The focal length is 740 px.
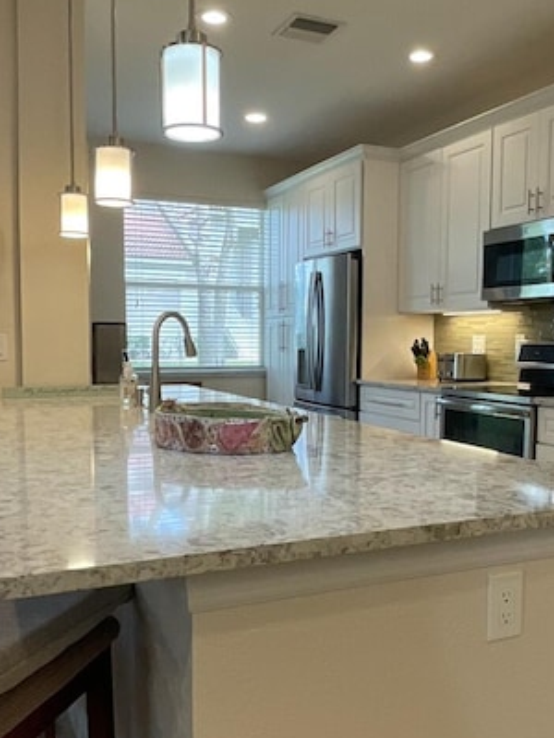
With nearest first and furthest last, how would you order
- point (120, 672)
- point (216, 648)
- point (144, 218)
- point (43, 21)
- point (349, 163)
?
point (216, 648) → point (120, 672) → point (43, 21) → point (349, 163) → point (144, 218)

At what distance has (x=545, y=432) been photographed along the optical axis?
11.3ft

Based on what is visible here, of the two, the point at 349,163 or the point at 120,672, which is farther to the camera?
the point at 349,163

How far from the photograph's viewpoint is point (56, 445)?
1.92 metres

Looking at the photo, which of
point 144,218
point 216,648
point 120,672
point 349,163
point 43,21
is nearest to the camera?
point 216,648

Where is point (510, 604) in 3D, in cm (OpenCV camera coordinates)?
(41, 41, 126)

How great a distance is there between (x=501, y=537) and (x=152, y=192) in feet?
17.2

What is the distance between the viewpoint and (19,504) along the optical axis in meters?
1.23

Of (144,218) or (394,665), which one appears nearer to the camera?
(394,665)

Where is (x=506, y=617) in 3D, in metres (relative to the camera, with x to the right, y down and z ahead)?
(0.40, 0.43, 1.26)

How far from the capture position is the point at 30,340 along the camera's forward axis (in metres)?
3.51

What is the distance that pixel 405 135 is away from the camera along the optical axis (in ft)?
18.6

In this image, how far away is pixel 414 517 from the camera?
3.63 ft

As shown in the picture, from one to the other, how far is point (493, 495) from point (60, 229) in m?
2.72

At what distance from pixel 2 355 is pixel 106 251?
7.74 ft

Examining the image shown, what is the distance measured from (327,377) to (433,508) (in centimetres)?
405

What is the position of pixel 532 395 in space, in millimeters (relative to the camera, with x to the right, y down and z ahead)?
(1289, 144, 3680)

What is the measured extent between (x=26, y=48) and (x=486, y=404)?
2785 millimetres

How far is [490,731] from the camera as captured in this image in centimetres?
127

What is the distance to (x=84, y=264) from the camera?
11.8 ft

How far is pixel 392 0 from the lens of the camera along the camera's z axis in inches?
138

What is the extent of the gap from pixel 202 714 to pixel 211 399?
1648mm
